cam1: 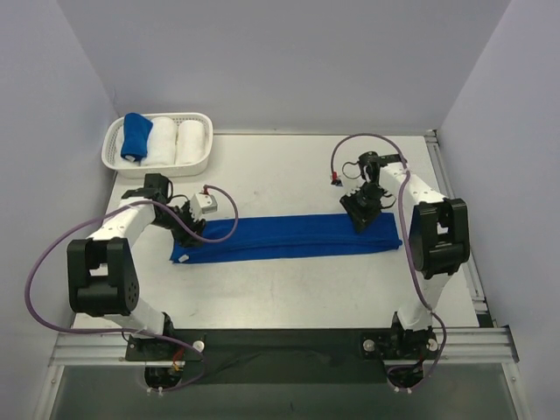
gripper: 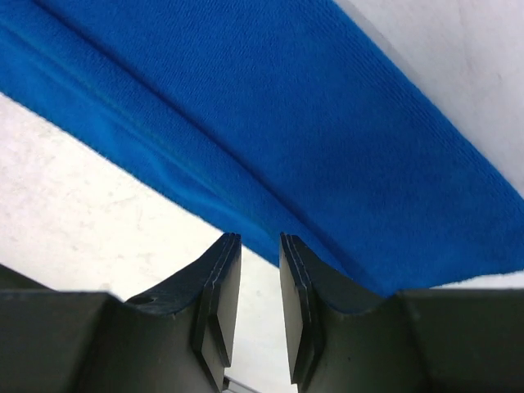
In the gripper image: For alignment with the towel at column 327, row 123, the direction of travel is right.
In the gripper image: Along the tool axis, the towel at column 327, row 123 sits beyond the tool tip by 4.4 centimetres.
